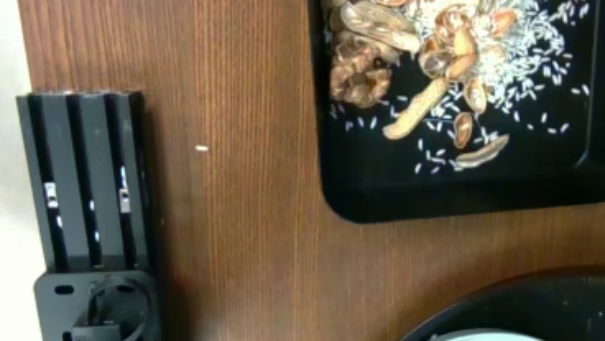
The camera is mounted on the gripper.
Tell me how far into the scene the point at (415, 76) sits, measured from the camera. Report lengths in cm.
It's about 31.5 cm away.
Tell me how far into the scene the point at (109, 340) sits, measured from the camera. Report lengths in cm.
It's about 33.2 cm away.
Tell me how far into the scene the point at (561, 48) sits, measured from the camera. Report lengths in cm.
It's about 31.2 cm away.
